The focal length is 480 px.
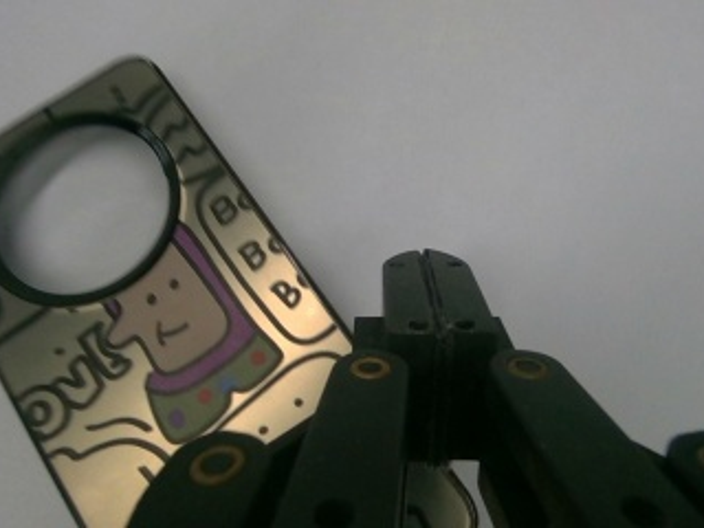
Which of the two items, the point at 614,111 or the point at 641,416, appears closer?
the point at 641,416

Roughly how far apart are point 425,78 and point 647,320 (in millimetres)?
97

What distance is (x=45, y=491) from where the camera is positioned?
128mm

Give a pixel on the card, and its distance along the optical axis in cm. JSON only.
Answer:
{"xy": [128, 298], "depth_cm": 12.7}

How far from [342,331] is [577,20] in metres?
0.126

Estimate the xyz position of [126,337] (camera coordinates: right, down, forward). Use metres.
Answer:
(-0.058, 0.019, 0.125)

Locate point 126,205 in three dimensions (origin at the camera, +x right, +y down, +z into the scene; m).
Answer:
(-0.068, -0.018, 0.146)

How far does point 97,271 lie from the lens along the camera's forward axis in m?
0.142

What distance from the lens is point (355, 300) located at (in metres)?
0.135

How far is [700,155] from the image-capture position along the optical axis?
0.455 feet

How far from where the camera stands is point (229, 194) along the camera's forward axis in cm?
13.2

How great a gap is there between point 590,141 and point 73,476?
16.8 cm

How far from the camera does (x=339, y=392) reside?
0.068 meters

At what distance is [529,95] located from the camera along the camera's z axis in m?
0.147

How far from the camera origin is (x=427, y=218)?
0.139 m

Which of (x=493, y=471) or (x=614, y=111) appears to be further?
(x=614, y=111)

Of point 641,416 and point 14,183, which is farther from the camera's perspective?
point 14,183

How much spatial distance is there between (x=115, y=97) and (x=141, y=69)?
0.038ft
